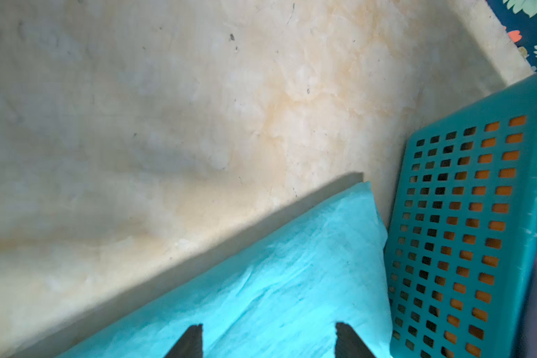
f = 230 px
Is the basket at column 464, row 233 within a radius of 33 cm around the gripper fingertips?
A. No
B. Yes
B

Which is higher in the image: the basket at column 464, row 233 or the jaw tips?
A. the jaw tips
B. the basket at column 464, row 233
B

